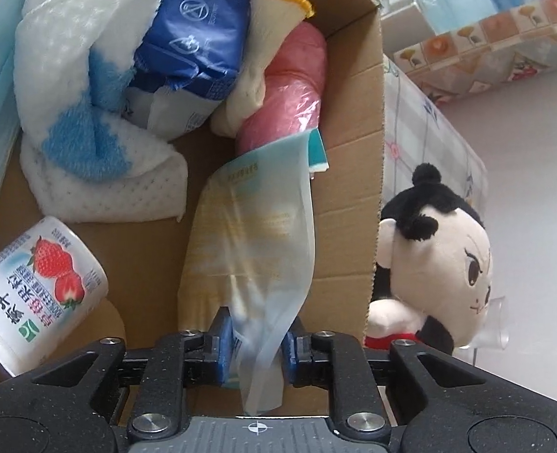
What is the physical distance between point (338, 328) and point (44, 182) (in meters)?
0.156

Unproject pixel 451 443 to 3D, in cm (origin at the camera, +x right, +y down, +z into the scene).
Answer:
(3.2, 3.9, 5.2)

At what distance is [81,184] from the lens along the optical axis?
163 millimetres

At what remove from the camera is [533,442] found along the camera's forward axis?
47 millimetres

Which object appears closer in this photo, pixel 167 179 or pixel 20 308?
pixel 20 308

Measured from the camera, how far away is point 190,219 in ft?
0.709

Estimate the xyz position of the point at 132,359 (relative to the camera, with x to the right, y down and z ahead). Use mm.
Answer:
(-39, 35, 86)

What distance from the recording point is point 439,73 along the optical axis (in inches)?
33.15

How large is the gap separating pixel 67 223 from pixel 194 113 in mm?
91

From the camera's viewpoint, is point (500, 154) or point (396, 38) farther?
point (396, 38)

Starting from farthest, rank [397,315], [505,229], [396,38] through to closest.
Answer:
[396,38] > [505,229] > [397,315]

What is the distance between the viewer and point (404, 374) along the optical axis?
0.267 feet

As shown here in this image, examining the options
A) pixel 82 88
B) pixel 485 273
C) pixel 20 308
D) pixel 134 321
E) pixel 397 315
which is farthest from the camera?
pixel 485 273

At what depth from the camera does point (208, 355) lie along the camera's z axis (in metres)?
0.094

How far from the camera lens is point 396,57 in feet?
3.050

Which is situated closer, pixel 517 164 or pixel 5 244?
pixel 5 244

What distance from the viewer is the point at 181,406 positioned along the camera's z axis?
6.4 cm

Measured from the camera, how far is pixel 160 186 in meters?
0.194

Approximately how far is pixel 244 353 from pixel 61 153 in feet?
0.421

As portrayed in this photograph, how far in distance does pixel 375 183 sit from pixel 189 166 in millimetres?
116

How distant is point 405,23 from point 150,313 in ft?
3.600

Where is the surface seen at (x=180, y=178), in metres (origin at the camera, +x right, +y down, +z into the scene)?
(-0.055, -0.027, 0.199)

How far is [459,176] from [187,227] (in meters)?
0.475
